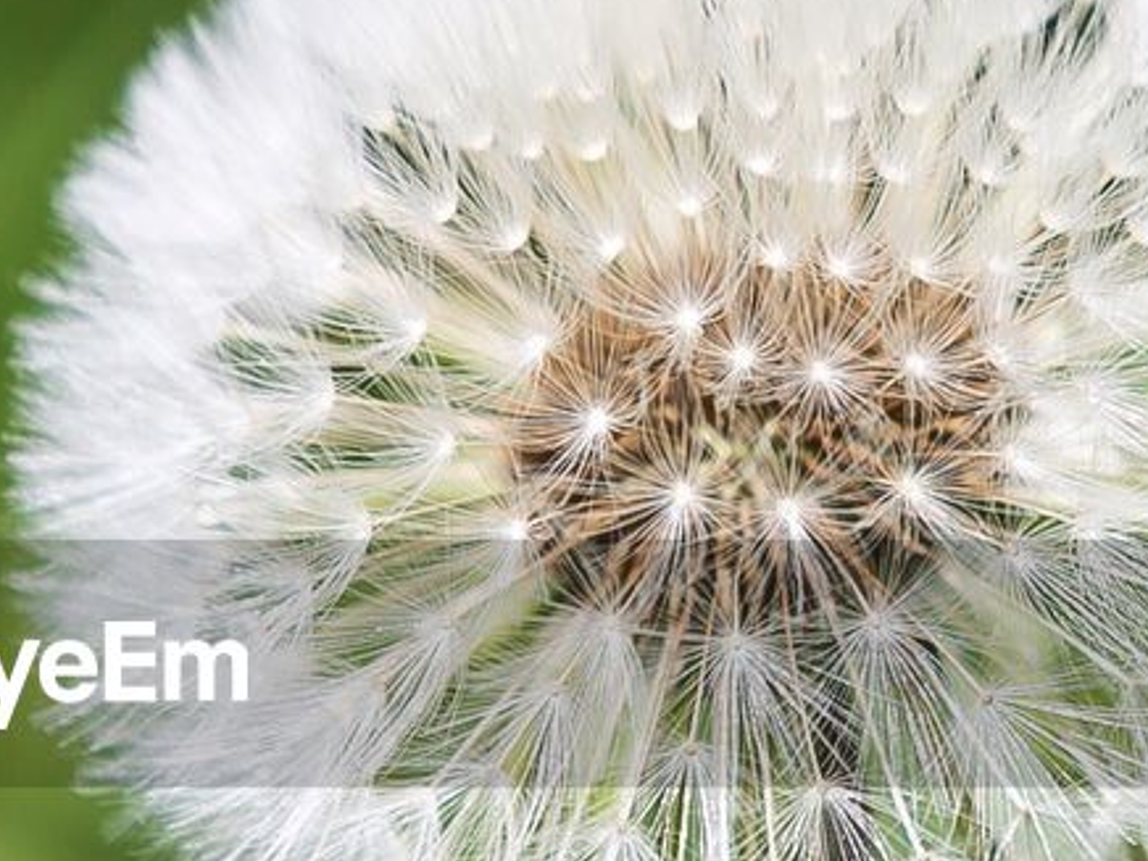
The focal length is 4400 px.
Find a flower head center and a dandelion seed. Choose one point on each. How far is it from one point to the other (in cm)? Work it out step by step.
Flower head center: at (759, 443), depth ~ 13.2 cm
Dandelion seed: at (759, 443), depth ~ 13.2 cm
Offset across the image ~ 0.0 cm
Depth offset = 13.2 - 13.2 = 0.0 cm
Total distance = sqrt(offset across the image**2 + depth offset**2) = sqrt(0.0**2 + 0.0**2) = 0.0 cm
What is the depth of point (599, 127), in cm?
13.6
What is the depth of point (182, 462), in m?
0.14
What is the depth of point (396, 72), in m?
0.14
